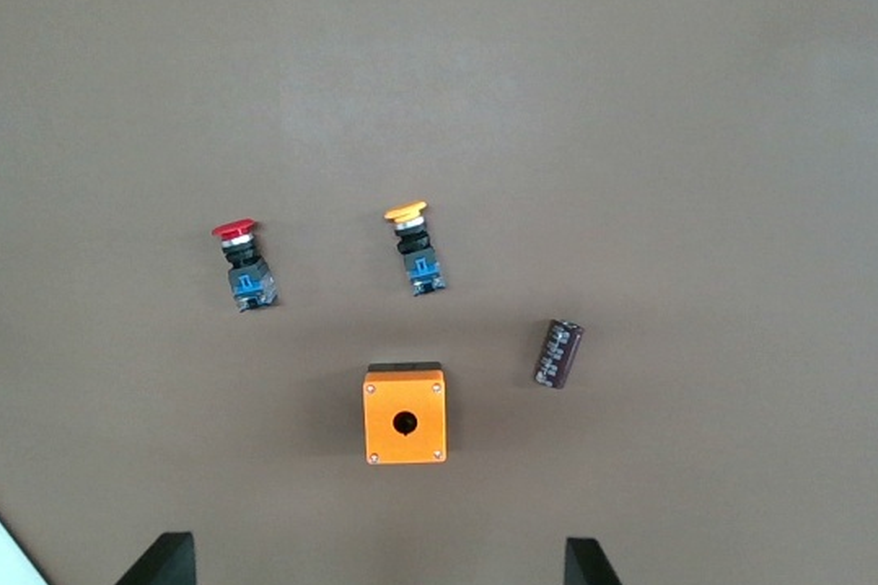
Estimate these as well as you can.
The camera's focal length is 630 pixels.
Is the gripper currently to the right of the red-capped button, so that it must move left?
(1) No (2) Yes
2
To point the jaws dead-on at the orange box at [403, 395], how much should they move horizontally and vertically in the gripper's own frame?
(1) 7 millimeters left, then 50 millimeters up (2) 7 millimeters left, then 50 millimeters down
2
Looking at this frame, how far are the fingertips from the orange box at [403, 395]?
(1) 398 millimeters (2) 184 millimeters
1
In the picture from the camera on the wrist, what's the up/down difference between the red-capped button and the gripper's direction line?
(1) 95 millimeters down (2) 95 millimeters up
2
